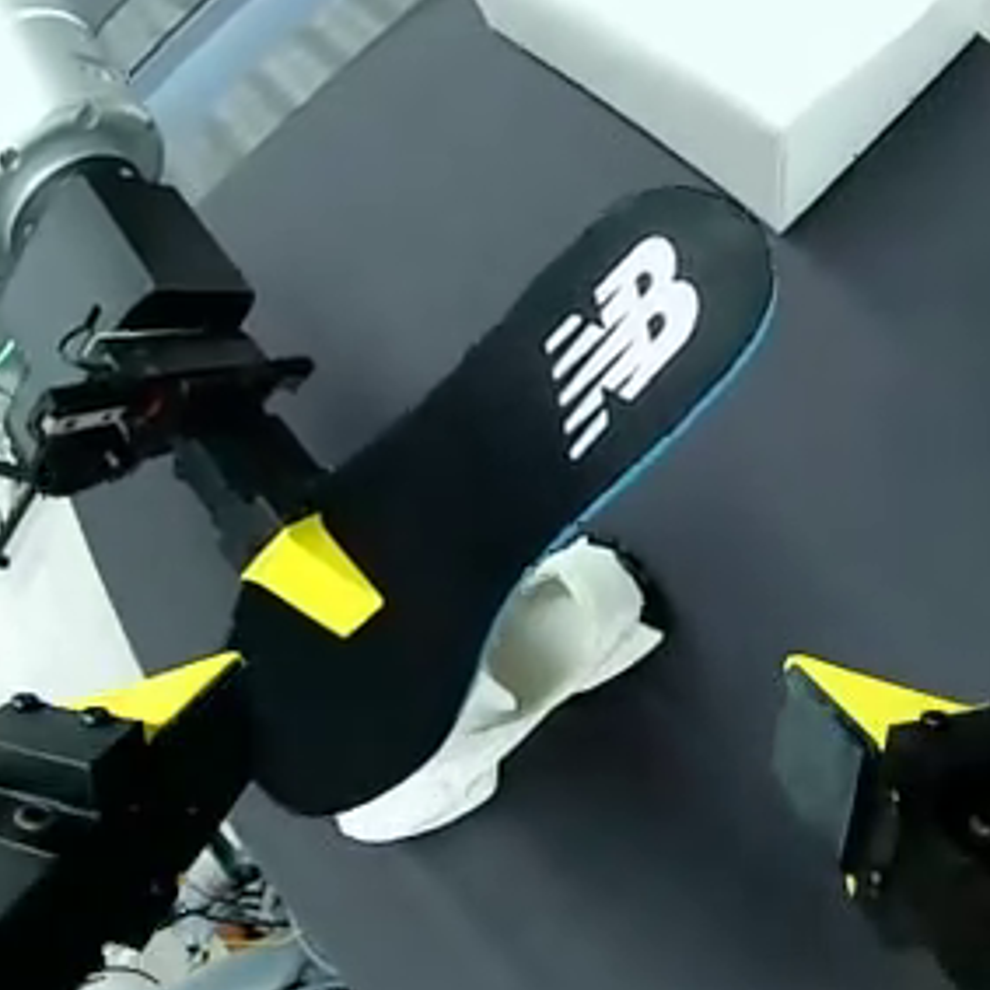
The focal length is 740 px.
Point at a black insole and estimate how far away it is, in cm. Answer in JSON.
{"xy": [655, 302], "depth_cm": 19.3}
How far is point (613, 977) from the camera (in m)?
0.414
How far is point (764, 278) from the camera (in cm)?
18.3
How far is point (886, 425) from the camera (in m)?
0.473
